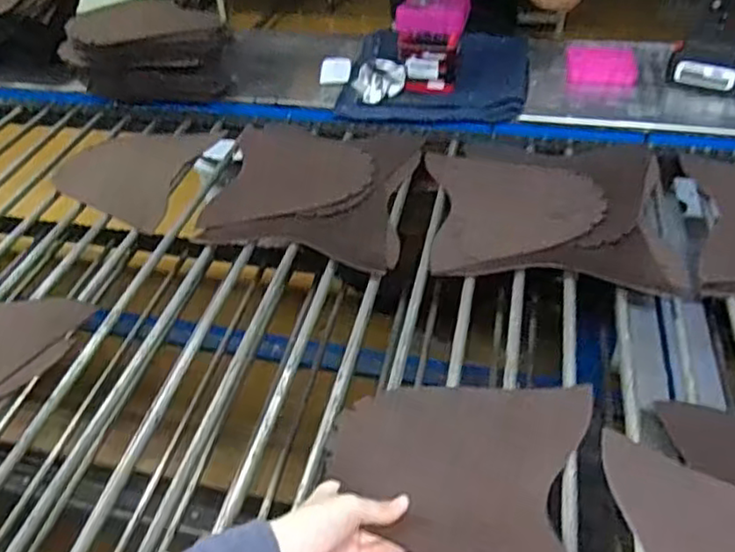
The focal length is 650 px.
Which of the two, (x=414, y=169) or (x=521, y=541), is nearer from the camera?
(x=521, y=541)

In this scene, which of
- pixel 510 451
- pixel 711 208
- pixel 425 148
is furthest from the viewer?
pixel 425 148

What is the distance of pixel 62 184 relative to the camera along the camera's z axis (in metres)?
0.954

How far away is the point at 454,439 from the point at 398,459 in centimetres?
6.1

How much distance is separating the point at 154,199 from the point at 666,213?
68.9 cm

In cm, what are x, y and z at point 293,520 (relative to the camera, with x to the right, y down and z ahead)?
(-5.5, 18.1, 49.3)

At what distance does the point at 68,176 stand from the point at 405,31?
0.574 metres

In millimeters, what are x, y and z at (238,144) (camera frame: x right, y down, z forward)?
(-203, -207, 1009)

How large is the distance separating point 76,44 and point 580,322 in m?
0.896

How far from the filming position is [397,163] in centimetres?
95.6

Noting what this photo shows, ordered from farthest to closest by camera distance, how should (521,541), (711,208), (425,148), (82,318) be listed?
1. (425,148)
2. (711,208)
3. (82,318)
4. (521,541)

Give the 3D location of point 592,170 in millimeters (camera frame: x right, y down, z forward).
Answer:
(308, -146, 905)

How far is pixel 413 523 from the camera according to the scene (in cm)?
54.4

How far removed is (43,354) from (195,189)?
32.4 centimetres

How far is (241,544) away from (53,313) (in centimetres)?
42.9

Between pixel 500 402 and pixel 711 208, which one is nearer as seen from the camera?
pixel 500 402

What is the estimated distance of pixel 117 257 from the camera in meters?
0.829

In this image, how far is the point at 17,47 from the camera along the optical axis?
1.122 meters

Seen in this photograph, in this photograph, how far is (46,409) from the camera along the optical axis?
67.0 centimetres

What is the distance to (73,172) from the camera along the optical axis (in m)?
0.979

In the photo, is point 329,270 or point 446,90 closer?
point 329,270

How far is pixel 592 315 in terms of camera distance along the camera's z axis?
757 mm

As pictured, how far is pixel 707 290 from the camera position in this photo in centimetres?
75.1
